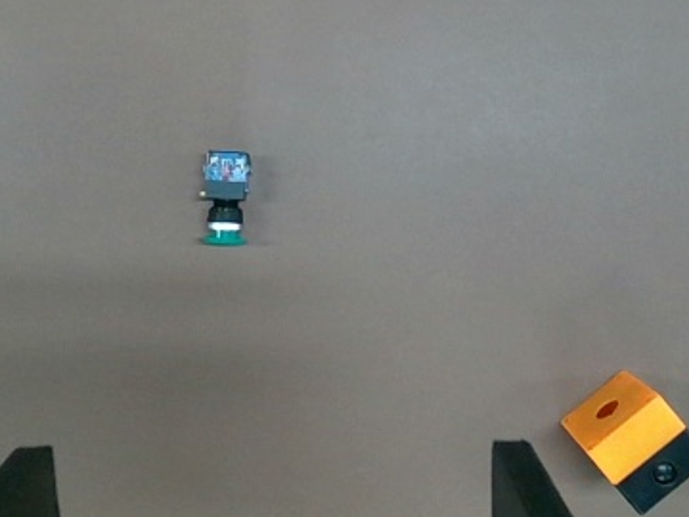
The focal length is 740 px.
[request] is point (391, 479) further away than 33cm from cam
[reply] yes
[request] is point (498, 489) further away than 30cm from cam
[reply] no
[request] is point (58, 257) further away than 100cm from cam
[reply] no
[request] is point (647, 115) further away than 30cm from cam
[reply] yes
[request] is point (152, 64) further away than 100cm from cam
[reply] no
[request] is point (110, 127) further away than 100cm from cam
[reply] no
